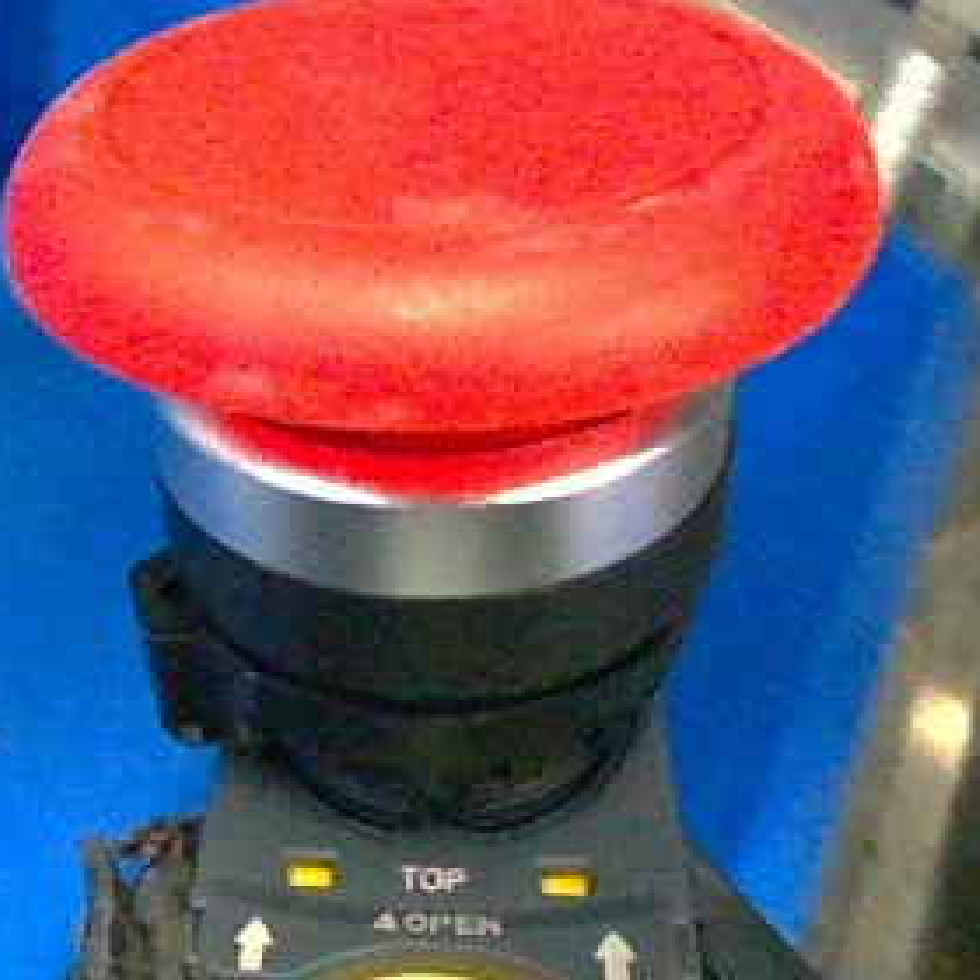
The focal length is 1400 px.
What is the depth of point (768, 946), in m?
0.08
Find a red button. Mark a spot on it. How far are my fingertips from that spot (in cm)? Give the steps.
Where the fingertips would meet: pixel (428, 890), depth ~ 10.0 cm
Red button: pixel (442, 246), depth ~ 6.2 cm
Ahead = object depth - fingertip depth = 6.2 - 10.0 = -3.8 cm
Right of the fingertips ~ -0.2 cm
Down from the fingertips ~ -3.7 cm
Total distance = sqrt(ahead**2 + right**2 + down**2) = sqrt((-3.8)**2 + (-0.2)**2 + (-3.7)**2) = 5.3 cm
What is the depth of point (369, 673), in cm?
7.6
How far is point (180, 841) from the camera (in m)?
0.09
